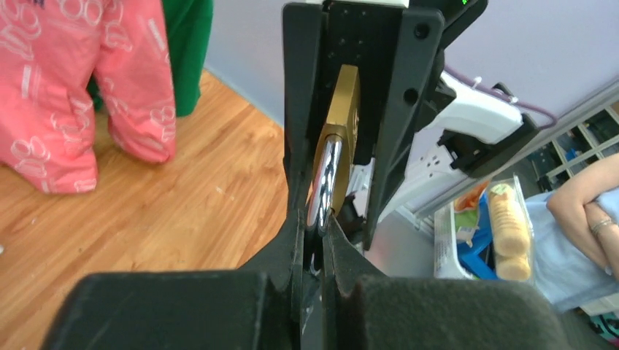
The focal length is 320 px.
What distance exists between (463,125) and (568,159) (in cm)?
507.3

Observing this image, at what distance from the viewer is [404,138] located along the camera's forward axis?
0.536 ft

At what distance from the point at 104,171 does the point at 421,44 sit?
563mm

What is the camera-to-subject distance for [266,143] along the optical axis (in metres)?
0.792

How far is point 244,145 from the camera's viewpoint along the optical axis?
748 millimetres

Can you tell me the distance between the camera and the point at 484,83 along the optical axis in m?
0.697

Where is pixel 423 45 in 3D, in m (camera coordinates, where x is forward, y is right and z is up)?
(0.156, 0.054, 0.066)

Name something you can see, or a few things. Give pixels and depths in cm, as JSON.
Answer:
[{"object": "steel shackle", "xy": [325, 175], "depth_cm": 12.6}]

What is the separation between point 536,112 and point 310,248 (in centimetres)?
77.7

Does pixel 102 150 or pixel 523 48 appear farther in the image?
pixel 523 48

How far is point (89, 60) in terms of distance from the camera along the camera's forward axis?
0.347m

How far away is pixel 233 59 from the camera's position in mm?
849

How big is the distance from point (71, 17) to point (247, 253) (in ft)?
1.431

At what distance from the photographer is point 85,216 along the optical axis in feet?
1.582

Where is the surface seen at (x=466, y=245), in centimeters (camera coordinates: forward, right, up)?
(84.3, 40.6, -18.0)

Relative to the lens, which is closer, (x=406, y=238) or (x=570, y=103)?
(x=570, y=103)

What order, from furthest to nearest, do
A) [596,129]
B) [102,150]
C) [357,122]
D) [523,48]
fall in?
[596,129], [523,48], [102,150], [357,122]

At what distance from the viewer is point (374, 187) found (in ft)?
0.531
